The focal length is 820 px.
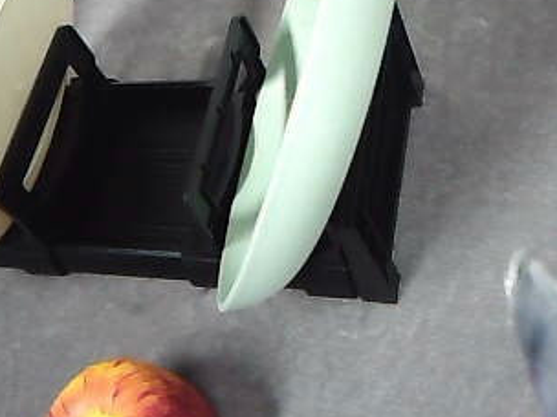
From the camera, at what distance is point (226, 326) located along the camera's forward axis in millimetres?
409

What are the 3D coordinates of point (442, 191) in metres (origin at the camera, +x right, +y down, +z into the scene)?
(0.079, -0.009, 0.404)

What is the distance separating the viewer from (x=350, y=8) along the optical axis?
0.246 m

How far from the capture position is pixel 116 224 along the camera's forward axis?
0.455m

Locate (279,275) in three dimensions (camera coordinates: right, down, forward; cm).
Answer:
(0.0, 2.3, 28.9)

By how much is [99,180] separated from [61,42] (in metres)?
0.084

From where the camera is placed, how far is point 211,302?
41.8cm

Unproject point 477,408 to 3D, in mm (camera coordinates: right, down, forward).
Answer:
(81, 81, 355)

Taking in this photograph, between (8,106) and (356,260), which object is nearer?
(356,260)

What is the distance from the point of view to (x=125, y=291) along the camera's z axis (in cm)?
43.7

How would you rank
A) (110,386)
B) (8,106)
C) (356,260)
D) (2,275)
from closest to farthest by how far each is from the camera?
(110,386) < (356,260) < (8,106) < (2,275)

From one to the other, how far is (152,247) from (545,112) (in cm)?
20.8

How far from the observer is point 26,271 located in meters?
0.461

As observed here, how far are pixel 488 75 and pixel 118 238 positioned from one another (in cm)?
21.4

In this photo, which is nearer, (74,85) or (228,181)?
(228,181)

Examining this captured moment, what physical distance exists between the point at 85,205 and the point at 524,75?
0.246 metres

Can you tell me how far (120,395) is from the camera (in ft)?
1.069

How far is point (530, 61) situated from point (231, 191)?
0.165 m

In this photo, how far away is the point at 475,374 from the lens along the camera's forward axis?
1.187ft

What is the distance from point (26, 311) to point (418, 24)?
26.7 centimetres

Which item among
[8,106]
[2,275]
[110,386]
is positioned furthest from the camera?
[2,275]

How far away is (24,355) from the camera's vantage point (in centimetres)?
43.7

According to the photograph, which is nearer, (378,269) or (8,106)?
(378,269)
